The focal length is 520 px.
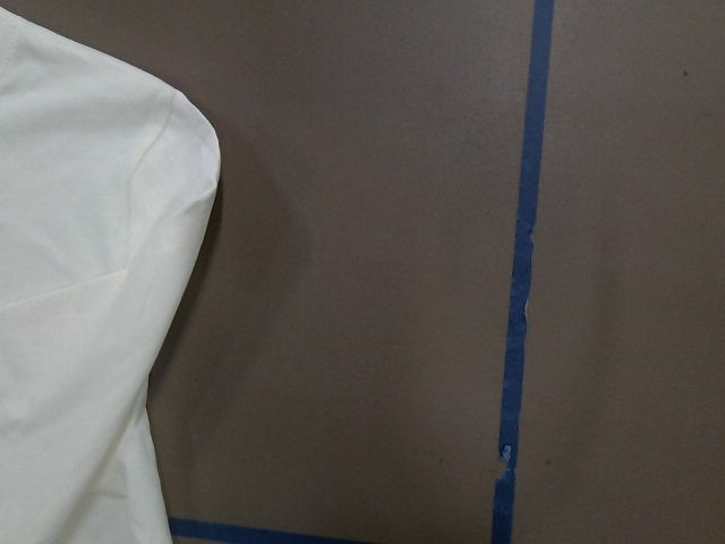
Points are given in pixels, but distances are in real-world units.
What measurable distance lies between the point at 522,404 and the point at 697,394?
0.288ft

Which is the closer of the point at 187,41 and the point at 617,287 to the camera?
the point at 617,287

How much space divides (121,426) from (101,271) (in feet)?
0.288

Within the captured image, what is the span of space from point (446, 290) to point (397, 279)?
27 mm

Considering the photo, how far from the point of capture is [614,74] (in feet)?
0.912

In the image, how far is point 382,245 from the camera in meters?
0.286

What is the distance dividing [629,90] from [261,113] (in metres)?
0.200

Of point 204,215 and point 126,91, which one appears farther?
point 126,91

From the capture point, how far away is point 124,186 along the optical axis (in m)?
0.302

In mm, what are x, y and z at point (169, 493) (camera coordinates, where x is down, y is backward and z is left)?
(123, -289, 107)

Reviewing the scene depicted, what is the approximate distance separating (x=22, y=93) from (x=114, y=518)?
0.821 ft

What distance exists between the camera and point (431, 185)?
285mm

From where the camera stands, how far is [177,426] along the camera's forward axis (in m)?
0.291

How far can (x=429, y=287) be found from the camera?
282mm

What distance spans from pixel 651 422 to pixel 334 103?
238mm

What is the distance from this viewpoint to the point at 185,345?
0.964ft

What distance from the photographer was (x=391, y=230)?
0.285 metres

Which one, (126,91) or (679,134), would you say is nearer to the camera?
(679,134)

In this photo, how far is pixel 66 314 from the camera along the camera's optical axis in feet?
0.976

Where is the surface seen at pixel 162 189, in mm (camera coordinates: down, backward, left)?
(-45, -295, 113)

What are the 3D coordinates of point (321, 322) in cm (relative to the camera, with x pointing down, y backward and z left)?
(2.9, -28.7, 2.3)
